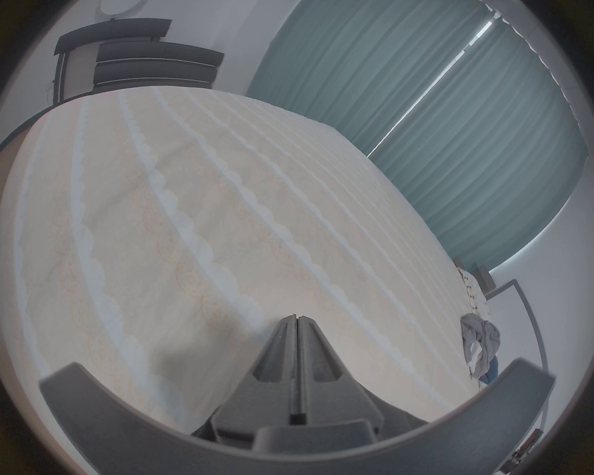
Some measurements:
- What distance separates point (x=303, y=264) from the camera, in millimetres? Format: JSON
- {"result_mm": 156}
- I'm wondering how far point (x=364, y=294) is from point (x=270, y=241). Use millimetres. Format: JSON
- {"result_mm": 127}
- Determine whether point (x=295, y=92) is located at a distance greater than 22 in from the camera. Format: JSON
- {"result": true}
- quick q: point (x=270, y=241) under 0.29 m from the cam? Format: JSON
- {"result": true}
